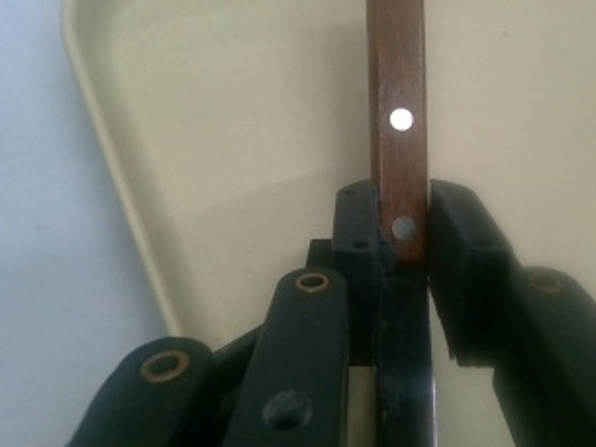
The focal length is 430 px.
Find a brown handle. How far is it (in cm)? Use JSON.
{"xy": [408, 214], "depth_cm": 9.4}
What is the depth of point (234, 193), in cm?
11.9
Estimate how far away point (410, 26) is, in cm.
9.6
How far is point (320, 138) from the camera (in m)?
0.131
